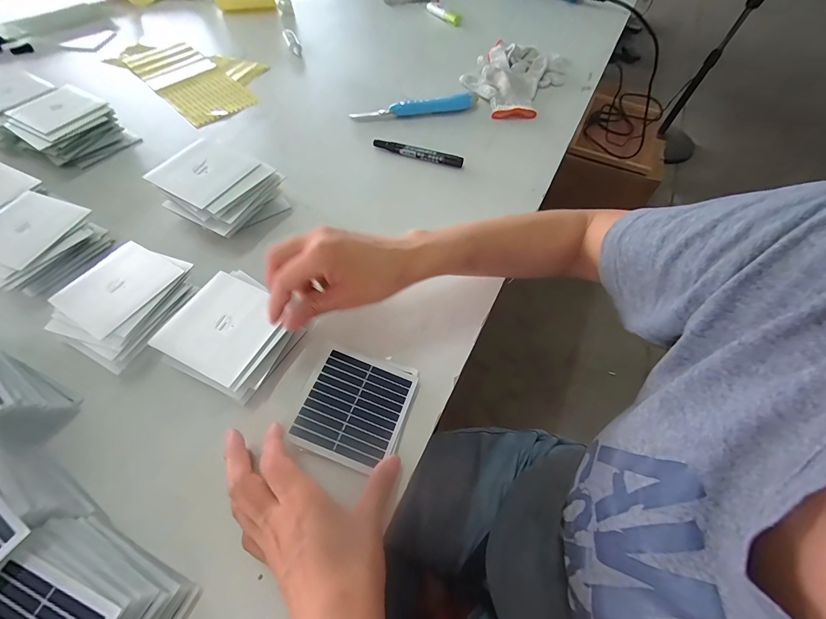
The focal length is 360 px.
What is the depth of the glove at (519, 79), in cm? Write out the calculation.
Endpoints: (555, 55), (495, 119)
Real size: about 15.1 cm
Apparent size = sqrt((555 - 495)^2 + (119 - 55)^2) = 88 px
Depth = focal length * real size / apparent size = 360 * 15.1 / 88 = 61.8 cm
